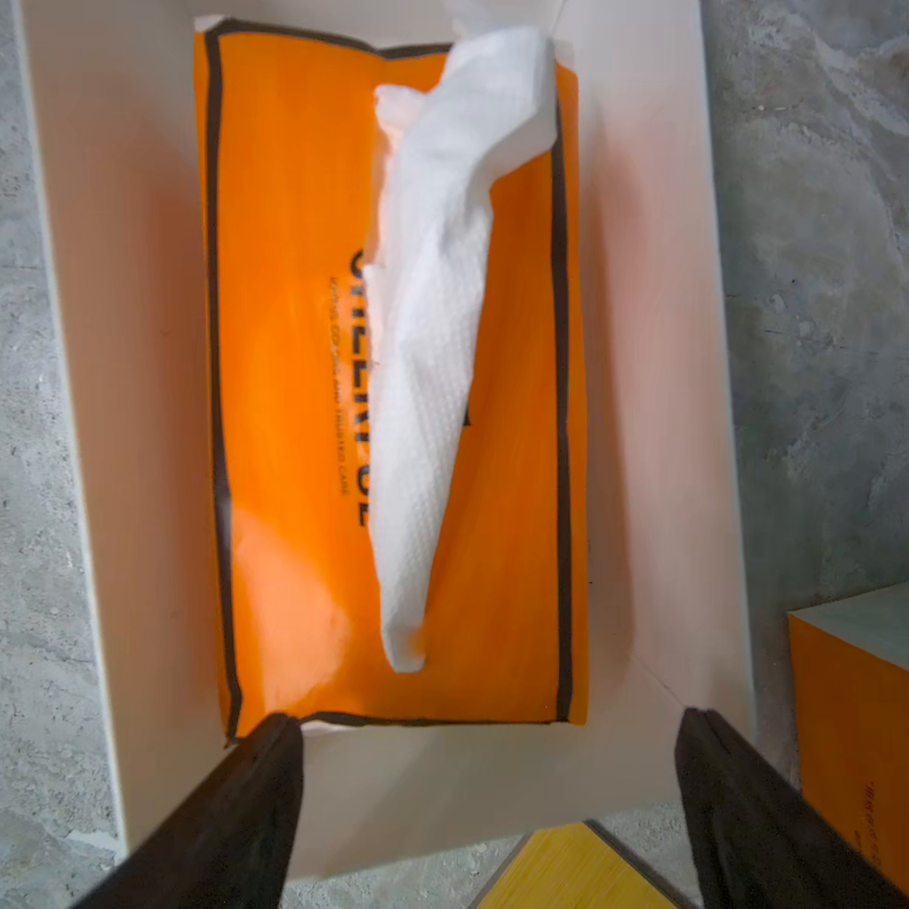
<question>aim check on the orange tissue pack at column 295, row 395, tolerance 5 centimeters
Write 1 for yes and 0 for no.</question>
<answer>0</answer>
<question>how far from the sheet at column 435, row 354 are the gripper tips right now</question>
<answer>7.1 centimeters</answer>
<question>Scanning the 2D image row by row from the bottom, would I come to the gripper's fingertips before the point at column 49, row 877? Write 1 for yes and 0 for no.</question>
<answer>0</answer>
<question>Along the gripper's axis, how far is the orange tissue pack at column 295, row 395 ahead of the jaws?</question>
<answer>5.2 centimeters</answer>
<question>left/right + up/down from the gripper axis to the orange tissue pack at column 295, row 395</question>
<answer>left: 4.6 centimeters, then up: 4.4 centimeters</answer>
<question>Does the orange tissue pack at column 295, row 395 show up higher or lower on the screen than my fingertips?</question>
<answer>higher</answer>
